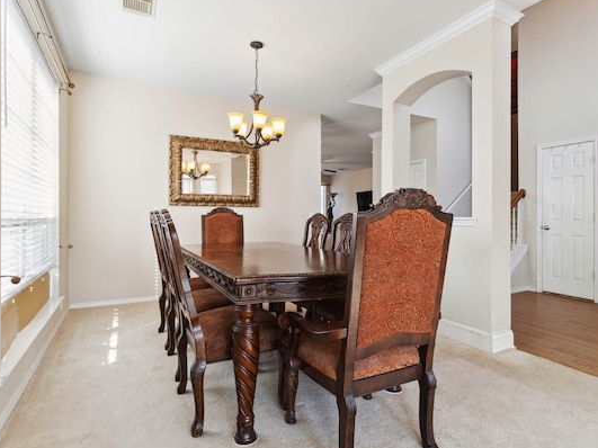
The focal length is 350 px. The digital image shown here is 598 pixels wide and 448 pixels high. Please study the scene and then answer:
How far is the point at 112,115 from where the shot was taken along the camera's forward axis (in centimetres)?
405

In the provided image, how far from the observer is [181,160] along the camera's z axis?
4.38 meters

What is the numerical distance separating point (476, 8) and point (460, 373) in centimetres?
265

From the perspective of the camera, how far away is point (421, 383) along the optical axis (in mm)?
1444

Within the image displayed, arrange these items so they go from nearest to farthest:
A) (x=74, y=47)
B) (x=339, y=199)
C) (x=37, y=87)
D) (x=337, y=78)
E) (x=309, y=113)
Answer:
(x=37, y=87)
(x=74, y=47)
(x=337, y=78)
(x=309, y=113)
(x=339, y=199)

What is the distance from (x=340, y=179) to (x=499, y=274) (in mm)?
9619

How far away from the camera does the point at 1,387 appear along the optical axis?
169 cm

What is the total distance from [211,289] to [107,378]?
0.83m

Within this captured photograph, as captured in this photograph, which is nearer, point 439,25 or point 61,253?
point 439,25

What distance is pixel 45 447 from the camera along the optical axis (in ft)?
4.96

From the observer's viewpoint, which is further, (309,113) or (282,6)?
(309,113)

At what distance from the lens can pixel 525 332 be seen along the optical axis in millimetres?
2995

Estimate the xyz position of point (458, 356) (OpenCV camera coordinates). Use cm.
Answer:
(115, 95, 248)

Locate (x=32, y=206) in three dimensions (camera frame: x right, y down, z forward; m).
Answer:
(-1.97, -0.13, 2.63)

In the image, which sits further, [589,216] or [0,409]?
[589,216]

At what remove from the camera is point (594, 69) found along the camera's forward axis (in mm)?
4106

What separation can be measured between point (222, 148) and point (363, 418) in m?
3.77

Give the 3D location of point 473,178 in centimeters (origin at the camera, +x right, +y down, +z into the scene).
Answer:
(140, -37, 278)

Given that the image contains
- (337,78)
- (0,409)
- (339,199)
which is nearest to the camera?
(0,409)

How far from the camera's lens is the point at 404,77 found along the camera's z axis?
3.47m

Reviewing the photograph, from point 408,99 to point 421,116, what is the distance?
5.95ft

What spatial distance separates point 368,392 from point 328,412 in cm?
56

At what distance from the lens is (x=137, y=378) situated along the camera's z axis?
215cm
